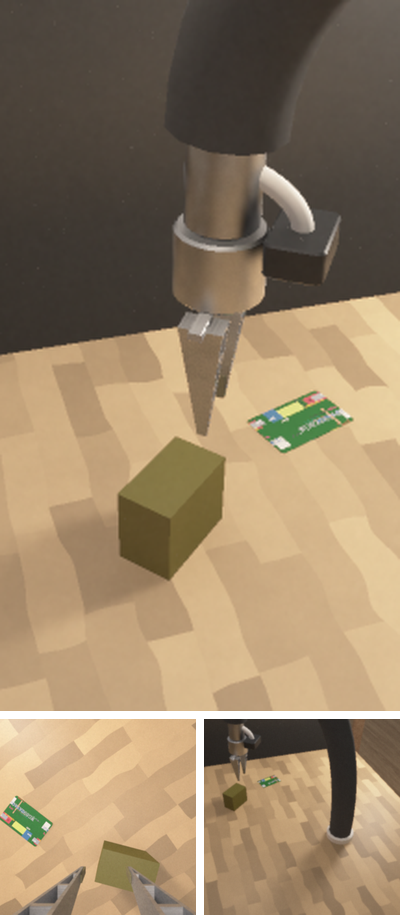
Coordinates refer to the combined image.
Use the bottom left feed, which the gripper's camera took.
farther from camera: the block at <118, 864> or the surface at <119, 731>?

the surface at <119, 731>

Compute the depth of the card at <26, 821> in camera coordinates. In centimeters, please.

25.1 cm

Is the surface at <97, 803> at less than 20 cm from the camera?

nope

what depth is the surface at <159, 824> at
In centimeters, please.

23.4 cm

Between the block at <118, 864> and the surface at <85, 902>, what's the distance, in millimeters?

125 mm

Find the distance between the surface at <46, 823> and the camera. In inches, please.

9.8 in

